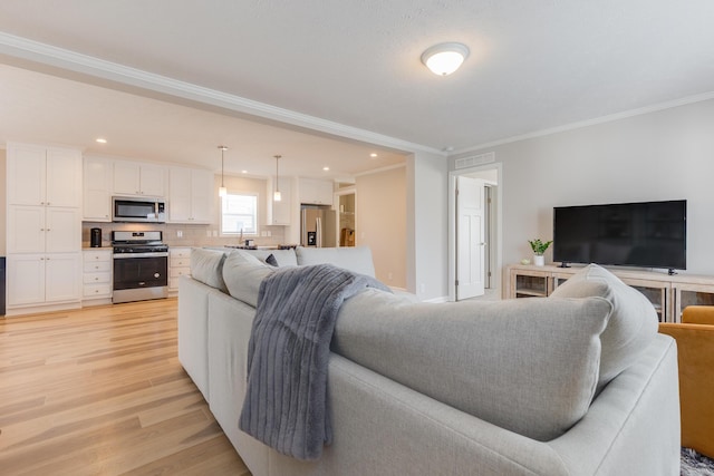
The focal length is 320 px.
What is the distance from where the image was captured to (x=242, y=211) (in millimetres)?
6887

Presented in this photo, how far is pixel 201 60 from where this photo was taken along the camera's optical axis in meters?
2.35

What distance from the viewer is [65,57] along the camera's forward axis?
2.21 m

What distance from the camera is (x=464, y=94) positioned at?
294 cm

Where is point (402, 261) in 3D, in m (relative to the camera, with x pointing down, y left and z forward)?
(0.43, -0.83, 5.88)

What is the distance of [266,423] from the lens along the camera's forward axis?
96 centimetres

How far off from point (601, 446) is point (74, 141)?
5.94 metres

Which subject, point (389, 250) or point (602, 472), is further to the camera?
point (389, 250)

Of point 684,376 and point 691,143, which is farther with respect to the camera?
point 691,143

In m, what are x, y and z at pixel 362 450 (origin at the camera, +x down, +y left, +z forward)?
(0.50, -0.01, 0.74)

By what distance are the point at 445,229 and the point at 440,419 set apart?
4562 mm

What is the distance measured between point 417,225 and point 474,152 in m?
1.40

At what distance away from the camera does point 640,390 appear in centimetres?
73

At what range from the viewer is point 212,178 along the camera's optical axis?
6215mm

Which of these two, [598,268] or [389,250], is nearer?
[598,268]

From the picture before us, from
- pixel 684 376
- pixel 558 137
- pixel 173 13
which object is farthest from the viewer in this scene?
pixel 558 137

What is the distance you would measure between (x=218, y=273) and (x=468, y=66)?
2335 millimetres

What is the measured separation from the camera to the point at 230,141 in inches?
171

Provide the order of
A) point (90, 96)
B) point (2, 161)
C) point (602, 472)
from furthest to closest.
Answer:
point (2, 161) > point (90, 96) > point (602, 472)

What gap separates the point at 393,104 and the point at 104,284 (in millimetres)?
5121

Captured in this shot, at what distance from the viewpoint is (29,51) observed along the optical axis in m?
2.10

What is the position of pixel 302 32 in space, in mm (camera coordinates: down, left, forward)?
(-1315, 347, 2043)

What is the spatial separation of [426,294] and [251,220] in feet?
13.9
